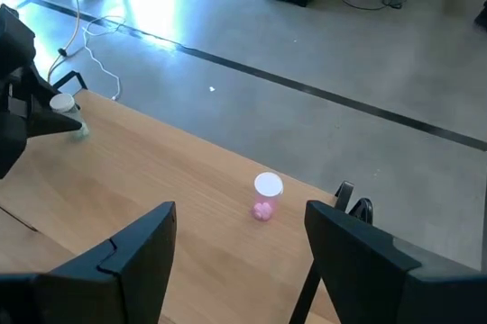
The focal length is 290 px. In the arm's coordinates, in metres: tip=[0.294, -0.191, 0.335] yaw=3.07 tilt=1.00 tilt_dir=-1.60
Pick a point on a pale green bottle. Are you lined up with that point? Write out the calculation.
Pale green bottle: pixel (63, 106)
Going straight down, the gripper lands at: (244, 311)
Gap right in the picture ≈ -0.202 m
Gap up in the picture ≈ 0.208 m
Picture right, in the arm's axes = (cos(yaw), sin(yaw)) = (cos(3.07), sin(3.07)) = (-0.997, 0.072)
Picture up, in the arm's axes = (-sin(yaw), cos(yaw)) = (-0.072, -0.997)
Move = gap right × picture right + gap up × picture up = -0.202 × (-0.997, 0.072) + 0.208 × (-0.072, -0.997) = (0.186, -0.222) m
Goal = tip + move = (0.294, -0.191) + (0.186, -0.222) = (0.480, -0.413) m
Distance to move = √(0.186² + (-0.222)²) = 0.290 m
Lined up (within 0.02 m)? 0.290 ≥ 0.02, so no
